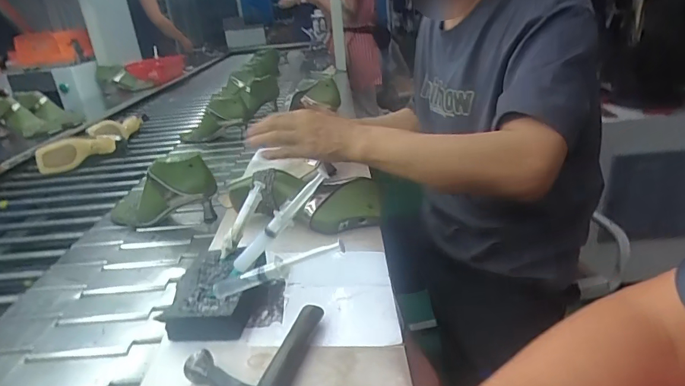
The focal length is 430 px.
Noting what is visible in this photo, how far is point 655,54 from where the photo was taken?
1178 mm

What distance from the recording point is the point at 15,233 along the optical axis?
85.7cm

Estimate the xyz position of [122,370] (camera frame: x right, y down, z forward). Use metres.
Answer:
(-0.253, 0.204, 0.497)

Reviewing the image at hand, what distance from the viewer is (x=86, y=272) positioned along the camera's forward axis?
2.280 ft

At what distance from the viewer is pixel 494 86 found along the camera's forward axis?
2.211 ft

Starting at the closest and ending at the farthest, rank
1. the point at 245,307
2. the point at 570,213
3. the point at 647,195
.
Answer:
1. the point at 245,307
2. the point at 570,213
3. the point at 647,195

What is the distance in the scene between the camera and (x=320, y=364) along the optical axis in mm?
401

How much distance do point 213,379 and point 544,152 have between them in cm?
47.5

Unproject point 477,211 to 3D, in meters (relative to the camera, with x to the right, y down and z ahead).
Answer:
(0.258, 0.036, 0.826)

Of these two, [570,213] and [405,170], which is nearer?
[405,170]

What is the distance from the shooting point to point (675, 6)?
1.154 metres

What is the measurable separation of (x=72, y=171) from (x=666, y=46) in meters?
1.670

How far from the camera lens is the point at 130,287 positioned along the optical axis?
651 millimetres

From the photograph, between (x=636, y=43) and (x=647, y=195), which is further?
(x=647, y=195)

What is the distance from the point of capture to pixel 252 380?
406 mm

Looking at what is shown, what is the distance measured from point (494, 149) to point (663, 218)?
3.944 ft

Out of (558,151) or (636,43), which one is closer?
(558,151)

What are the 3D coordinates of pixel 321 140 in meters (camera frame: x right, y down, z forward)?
(-0.030, -0.075, 0.617)

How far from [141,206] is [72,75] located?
4.996ft

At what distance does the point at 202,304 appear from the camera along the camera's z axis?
45.7 cm

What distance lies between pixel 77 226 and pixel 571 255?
94.0 centimetres

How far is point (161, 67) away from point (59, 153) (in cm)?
165.1

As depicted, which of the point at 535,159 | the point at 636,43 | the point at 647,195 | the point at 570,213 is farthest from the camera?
the point at 647,195
